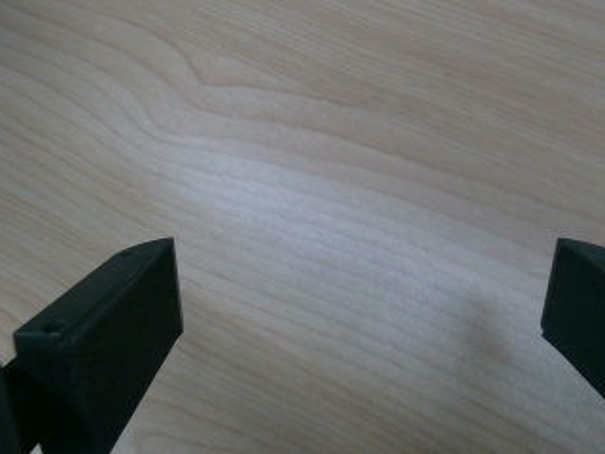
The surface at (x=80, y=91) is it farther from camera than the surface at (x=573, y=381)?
yes
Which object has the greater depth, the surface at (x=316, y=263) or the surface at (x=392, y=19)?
the surface at (x=392, y=19)
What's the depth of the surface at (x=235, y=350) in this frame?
5.1 inches
